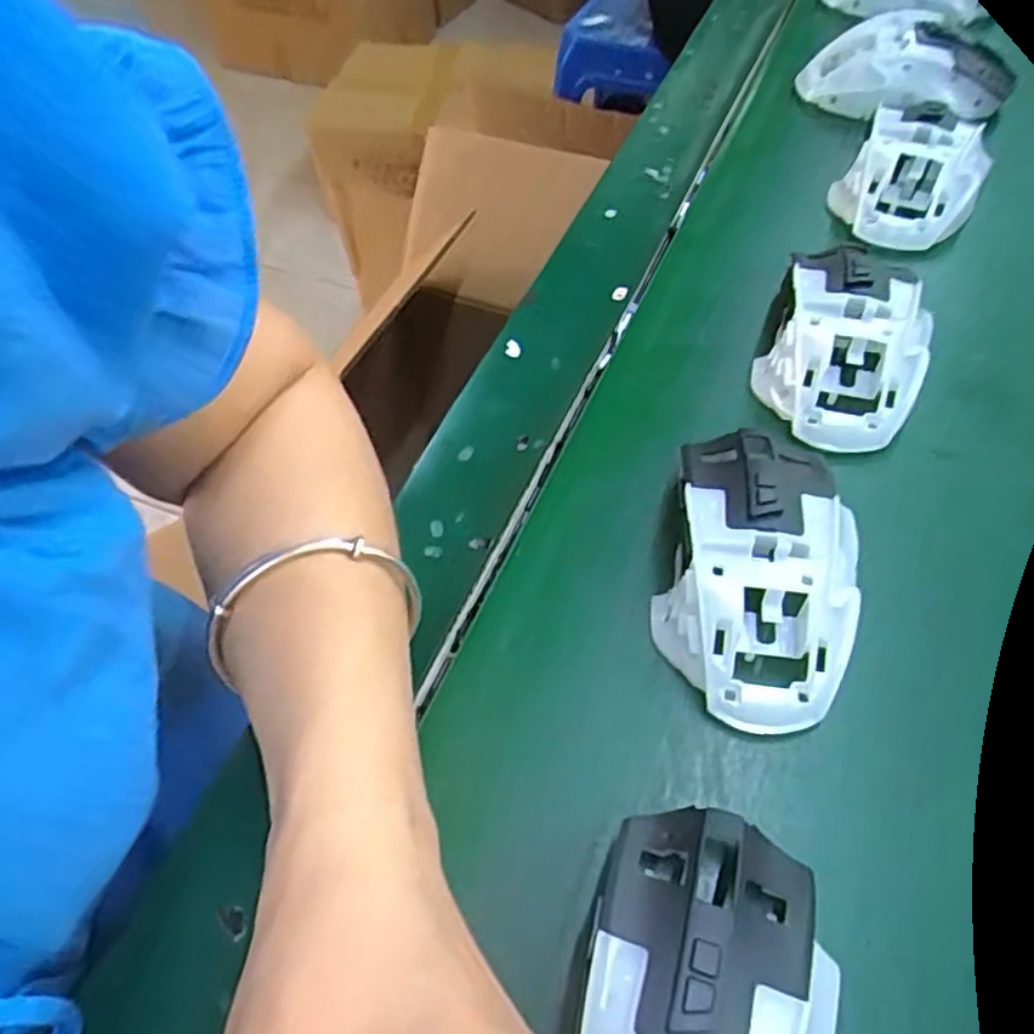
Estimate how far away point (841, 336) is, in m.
0.31
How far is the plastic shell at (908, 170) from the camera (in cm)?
38.4
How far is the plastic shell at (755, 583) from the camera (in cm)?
27.0
